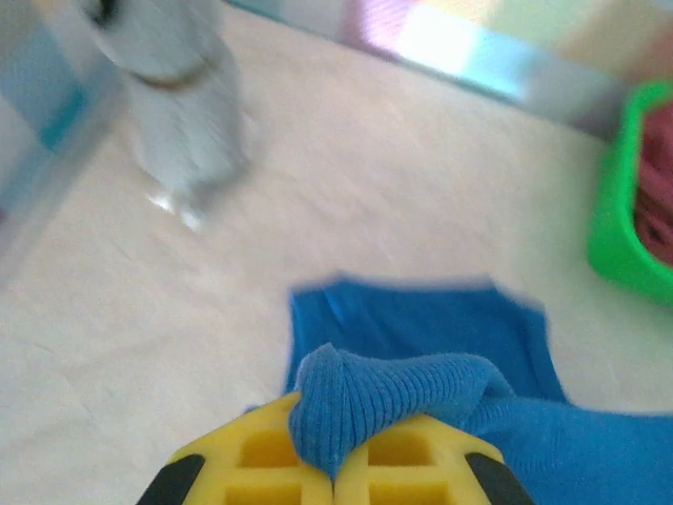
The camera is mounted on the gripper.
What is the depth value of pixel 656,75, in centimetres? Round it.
49cm
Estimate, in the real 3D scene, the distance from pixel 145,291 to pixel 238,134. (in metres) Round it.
0.19m
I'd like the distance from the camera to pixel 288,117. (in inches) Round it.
20in
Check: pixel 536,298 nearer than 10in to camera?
no
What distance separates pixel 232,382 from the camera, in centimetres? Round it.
40cm
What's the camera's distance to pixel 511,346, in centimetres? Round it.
45cm
